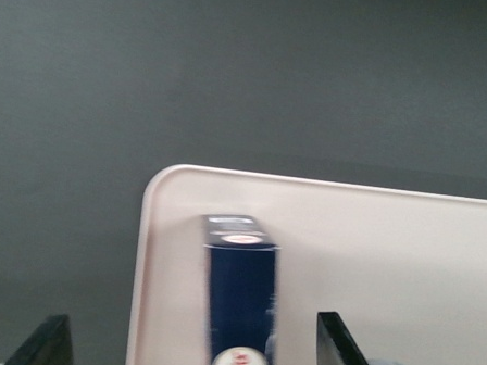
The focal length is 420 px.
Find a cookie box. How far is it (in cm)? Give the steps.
Position in the image: (241, 330)
Endpoints: (209, 325), (274, 323)
Size in the image = √((274 − 209)² + (325 − 323)²) = 65 px
Physical size ≈ 3.1 cm
Distance from the camera = focal length × physical size ÷ size in the image = 420 × 3.1 ÷ 65 = 20.0 cm
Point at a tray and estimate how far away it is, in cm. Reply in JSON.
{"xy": [415, 271], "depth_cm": 37.2}
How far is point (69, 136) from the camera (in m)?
0.349
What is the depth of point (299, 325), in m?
0.369
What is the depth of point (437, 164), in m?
0.368
